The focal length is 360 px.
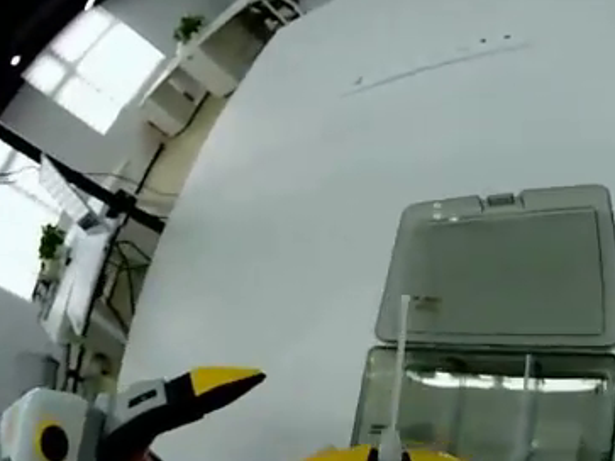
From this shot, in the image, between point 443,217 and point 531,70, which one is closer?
point 443,217

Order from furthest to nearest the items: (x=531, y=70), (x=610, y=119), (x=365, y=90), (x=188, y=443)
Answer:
(x=365, y=90)
(x=188, y=443)
(x=531, y=70)
(x=610, y=119)

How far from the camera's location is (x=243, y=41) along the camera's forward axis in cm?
363.4

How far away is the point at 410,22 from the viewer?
1.784 ft

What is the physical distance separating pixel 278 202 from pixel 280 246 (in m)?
0.08

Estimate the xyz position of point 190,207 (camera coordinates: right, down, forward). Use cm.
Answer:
(-24.5, -5.3, 72.1)

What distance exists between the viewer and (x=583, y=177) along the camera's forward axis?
22.4 cm

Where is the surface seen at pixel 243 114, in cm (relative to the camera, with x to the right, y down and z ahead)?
(-15.7, -26.9, 79.5)

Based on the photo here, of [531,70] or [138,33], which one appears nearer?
[531,70]

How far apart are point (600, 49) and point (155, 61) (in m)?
5.81

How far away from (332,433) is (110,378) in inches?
127.61

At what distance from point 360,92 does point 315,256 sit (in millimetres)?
272

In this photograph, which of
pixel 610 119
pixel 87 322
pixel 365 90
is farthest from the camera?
pixel 87 322

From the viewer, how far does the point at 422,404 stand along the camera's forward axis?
0.741ft

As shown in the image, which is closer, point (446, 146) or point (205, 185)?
point (446, 146)

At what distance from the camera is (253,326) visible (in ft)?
1.31

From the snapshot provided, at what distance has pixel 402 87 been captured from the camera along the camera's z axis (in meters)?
0.44

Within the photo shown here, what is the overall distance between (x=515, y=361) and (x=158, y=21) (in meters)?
6.30

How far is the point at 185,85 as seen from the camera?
174.50 inches

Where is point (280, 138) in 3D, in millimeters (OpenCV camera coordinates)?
(-49, -154, 589)

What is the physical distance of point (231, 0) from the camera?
17.403 ft

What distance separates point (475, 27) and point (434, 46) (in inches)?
2.68

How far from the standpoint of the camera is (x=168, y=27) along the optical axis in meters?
4.83
